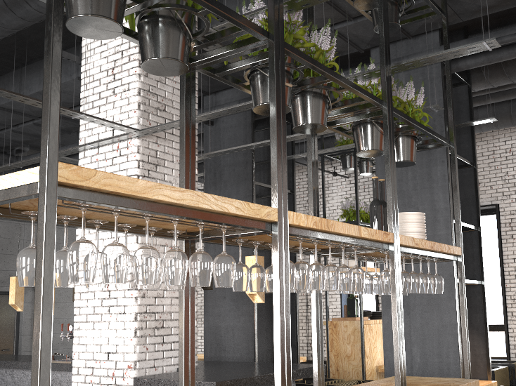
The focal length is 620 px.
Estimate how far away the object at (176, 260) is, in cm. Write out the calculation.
Opposite edges: (174, 230), (177, 289)
Real size: about 26.8 cm
Size in the image = sqrt((177 - 174)^2 + (289 - 230)^2) = 59 px
Depth = focal length * real size / size in the image = 620 * 26.8 / 59 = 281.6 cm
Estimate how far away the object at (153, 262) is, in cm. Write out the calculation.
Opposite edges: (149, 228), (155, 289)
Real size: about 26.5 cm
Size in the image = sqrt((155 - 149)^2 + (289 - 228)^2) = 61 px
Depth = focal length * real size / size in the image = 620 * 26.5 / 61 = 269.3 cm
